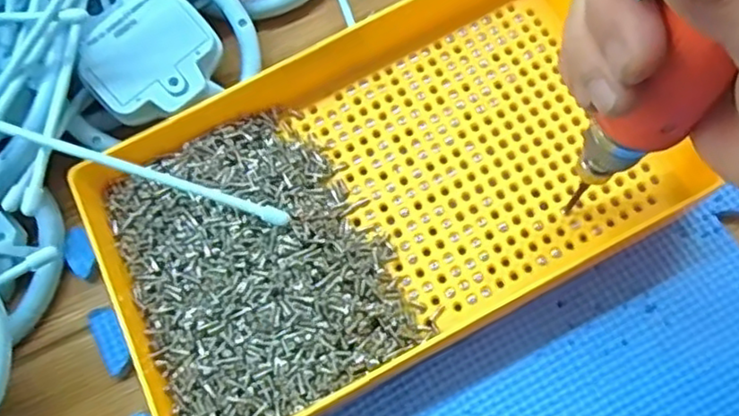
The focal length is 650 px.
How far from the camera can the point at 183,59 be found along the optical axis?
1.060 feet

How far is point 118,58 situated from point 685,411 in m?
0.299

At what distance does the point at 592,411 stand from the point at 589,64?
15.5cm

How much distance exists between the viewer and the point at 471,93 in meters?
0.313

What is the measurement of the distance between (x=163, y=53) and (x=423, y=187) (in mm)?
142

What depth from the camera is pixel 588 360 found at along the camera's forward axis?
27.4 centimetres

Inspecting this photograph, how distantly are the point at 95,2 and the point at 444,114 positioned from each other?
180mm

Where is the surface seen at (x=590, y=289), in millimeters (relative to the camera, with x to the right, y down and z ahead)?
(97, 36, 283)

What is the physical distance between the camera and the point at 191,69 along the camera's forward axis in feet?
1.059

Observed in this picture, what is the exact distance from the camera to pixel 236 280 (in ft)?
0.909

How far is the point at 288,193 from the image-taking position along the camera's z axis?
0.295 m

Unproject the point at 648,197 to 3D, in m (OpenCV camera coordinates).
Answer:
(0.124, -0.005, 0.284)

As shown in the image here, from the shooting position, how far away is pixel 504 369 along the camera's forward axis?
278mm

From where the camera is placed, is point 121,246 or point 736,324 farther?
point 121,246

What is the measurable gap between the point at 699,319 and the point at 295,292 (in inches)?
6.76

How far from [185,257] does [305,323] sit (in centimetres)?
6.4

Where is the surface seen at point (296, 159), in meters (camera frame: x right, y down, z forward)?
(-0.034, -0.023, 0.308)

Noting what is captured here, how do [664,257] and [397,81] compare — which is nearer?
[664,257]

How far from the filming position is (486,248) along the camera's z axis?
0.286 metres

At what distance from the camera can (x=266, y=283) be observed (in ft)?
0.896
